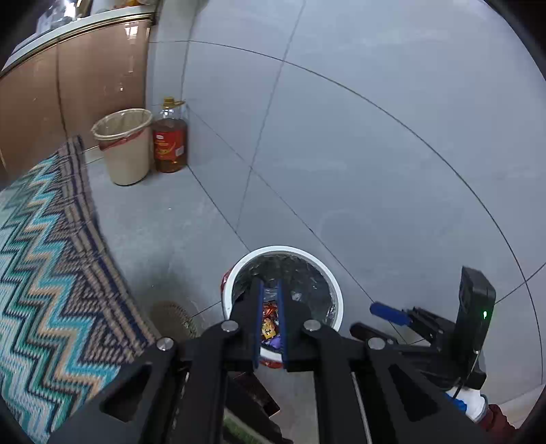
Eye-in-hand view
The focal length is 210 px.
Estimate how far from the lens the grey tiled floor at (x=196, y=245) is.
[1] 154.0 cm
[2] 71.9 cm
2
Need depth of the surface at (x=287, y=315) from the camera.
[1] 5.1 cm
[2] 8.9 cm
2
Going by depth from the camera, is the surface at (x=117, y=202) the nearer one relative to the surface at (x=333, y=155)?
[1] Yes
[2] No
2
